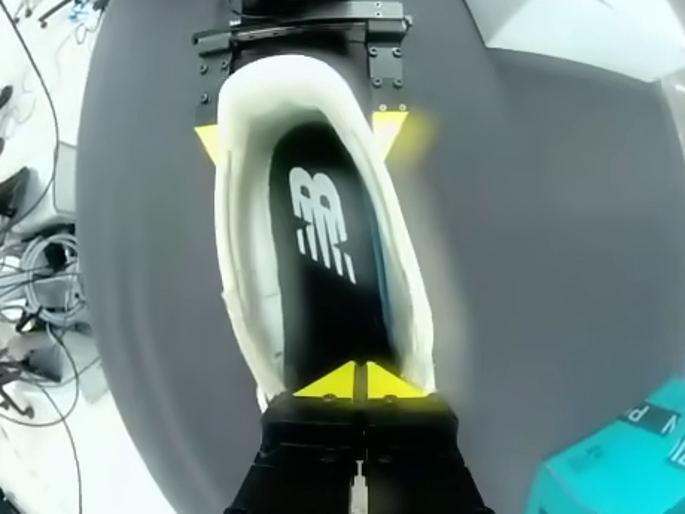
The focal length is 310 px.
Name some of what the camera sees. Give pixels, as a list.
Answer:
- black insole (323, 248)

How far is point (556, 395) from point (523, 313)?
3.90 inches

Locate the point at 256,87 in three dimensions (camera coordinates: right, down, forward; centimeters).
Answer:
(-2.8, -5.4, 8.8)

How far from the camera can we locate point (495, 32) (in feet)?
0.594

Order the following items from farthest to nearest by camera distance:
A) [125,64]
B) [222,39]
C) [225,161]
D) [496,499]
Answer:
[496,499], [125,64], [222,39], [225,161]

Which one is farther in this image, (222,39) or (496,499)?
(496,499)

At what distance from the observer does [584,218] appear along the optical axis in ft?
0.691

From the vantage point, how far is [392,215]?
0.351 feet

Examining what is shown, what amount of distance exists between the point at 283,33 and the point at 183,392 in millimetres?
253

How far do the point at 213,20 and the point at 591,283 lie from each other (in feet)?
1.299

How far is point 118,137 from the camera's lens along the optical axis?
18.9 centimetres

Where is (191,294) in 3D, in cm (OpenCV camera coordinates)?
(-10.3, 2.5, 19.6)

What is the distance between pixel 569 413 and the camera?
21.8 centimetres

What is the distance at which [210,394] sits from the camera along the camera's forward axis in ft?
0.654

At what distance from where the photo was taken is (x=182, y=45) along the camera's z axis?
188 millimetres

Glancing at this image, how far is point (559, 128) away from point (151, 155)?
1.075 feet

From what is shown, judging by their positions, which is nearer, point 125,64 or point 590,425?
point 125,64

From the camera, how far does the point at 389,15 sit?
140 mm
